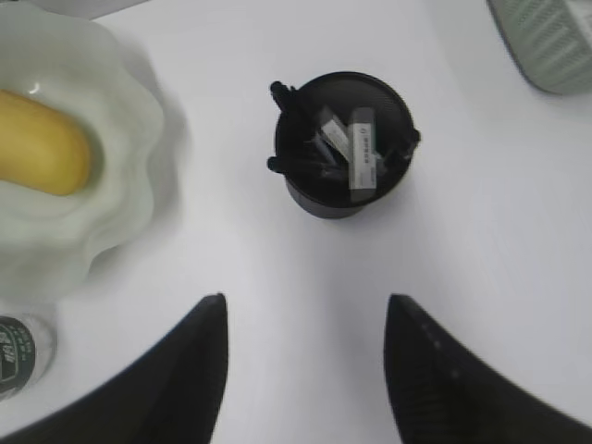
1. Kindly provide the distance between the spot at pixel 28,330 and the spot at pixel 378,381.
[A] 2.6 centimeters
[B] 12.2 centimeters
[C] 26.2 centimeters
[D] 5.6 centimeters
[C] 26.2 centimeters
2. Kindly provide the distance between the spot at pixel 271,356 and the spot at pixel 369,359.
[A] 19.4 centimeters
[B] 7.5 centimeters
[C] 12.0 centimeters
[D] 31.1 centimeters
[B] 7.5 centimeters
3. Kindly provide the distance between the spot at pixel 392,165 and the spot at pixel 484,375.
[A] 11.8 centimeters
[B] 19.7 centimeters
[B] 19.7 centimeters
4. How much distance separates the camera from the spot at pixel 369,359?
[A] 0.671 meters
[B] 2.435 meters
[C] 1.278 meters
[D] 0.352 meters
[D] 0.352 meters
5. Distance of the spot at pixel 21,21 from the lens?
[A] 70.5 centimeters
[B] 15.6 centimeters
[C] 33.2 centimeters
[C] 33.2 centimeters
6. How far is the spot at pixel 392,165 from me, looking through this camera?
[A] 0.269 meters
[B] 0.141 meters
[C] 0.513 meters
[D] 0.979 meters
[A] 0.269 meters
